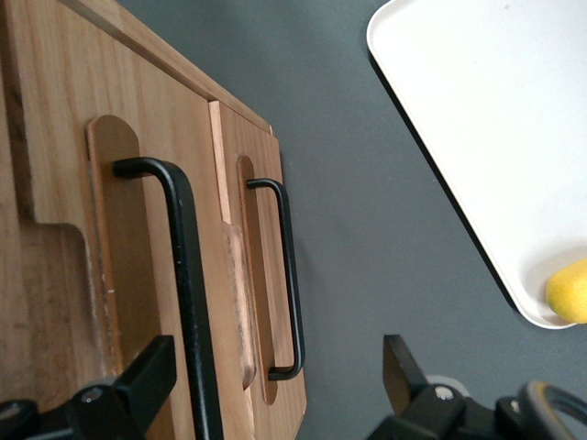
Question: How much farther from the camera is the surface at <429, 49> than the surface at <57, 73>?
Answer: 9.4 in

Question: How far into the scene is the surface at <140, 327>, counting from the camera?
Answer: 6.3 in

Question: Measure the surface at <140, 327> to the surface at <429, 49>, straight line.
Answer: 15.1 in

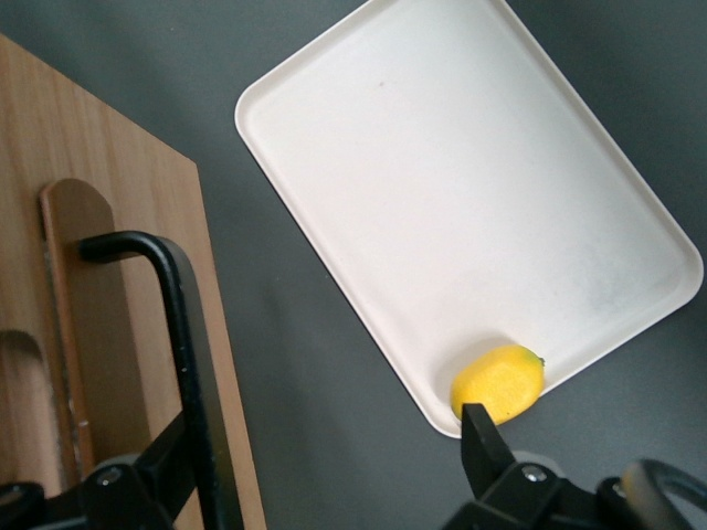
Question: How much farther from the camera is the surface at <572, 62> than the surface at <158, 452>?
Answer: 10.7 in

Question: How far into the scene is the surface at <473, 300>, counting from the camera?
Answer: 15.1 in

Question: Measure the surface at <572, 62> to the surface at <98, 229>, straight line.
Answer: 15.9 in

